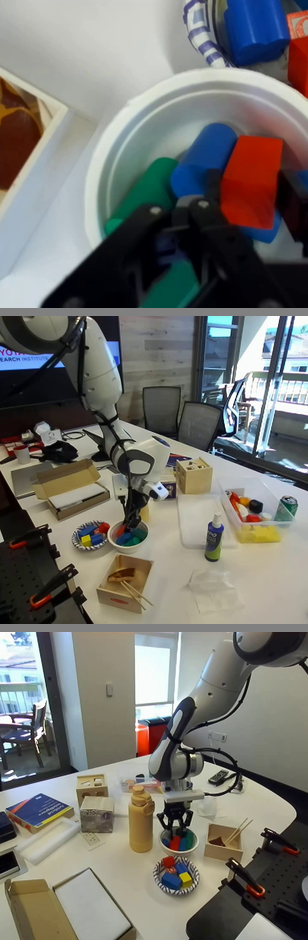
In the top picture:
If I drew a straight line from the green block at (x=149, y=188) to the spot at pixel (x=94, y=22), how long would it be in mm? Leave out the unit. 146
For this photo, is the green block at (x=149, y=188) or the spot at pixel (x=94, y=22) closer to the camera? green block at (x=149, y=188)
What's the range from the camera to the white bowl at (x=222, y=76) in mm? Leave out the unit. 169
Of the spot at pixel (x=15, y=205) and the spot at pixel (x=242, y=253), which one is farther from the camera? spot at pixel (x=15, y=205)
